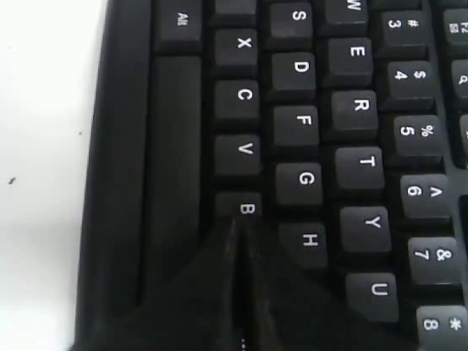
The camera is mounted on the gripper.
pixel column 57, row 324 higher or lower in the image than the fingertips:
Lower.
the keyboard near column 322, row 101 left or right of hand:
Right.
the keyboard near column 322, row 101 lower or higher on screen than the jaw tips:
Higher.
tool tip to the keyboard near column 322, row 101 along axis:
33 millimeters.
